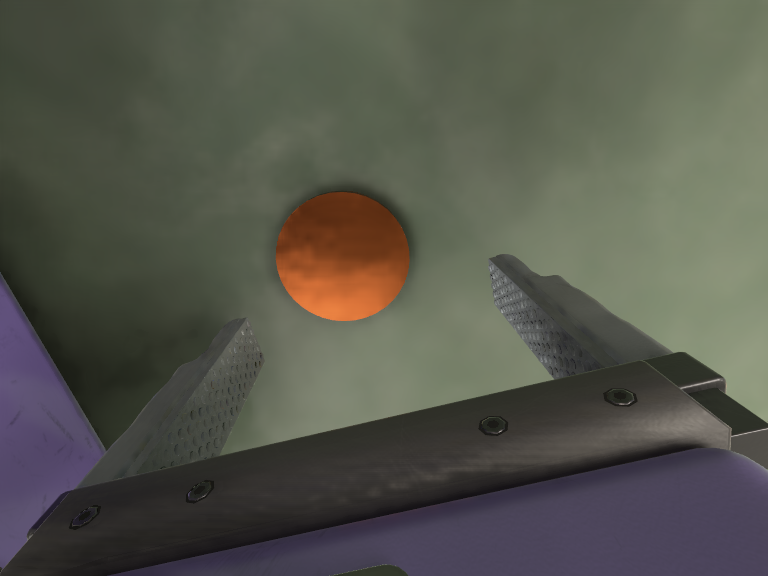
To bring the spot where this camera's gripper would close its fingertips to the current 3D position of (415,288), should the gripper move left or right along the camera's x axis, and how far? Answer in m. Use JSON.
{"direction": "right", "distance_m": 0.025}

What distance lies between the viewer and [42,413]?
0.201 meters

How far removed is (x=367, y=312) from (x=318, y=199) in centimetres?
7.5

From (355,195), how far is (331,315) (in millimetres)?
76

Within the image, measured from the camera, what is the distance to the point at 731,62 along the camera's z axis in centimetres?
22.1

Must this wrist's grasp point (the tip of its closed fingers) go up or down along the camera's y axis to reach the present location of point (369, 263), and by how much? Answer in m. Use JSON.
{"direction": "up", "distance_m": 0.025}

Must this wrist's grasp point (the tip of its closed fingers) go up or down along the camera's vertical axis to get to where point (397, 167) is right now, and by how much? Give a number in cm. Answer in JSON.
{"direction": "up", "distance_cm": 8.0}

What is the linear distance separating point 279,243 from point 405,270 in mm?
77

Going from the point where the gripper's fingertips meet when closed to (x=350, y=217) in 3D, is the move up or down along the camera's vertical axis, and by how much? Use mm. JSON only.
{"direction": "up", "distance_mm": 52}

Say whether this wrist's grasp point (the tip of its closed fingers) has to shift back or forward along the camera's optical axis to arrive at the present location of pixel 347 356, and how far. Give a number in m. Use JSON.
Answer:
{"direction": "forward", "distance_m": 0.087}

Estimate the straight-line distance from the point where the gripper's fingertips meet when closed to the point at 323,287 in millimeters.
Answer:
70

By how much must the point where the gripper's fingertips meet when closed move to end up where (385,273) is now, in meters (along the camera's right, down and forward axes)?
(0.006, -0.020, 0.060)

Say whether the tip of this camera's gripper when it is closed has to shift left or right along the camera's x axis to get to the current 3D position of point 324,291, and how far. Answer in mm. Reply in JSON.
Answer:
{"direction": "left", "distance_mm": 31}

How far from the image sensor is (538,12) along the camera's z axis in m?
0.210

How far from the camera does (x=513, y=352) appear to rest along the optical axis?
0.276 meters

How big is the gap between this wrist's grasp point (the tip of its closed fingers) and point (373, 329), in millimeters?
83

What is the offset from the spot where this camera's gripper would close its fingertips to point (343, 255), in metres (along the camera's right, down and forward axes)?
(-0.019, -0.030, 0.055)

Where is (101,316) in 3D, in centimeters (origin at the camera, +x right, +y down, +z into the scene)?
(-18.0, 1.8, 25.7)

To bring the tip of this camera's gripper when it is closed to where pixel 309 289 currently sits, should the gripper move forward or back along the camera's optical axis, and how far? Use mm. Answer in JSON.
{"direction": "forward", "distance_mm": 62}

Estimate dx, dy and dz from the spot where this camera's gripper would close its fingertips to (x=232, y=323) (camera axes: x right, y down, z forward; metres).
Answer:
(-0.062, 0.005, -0.008)
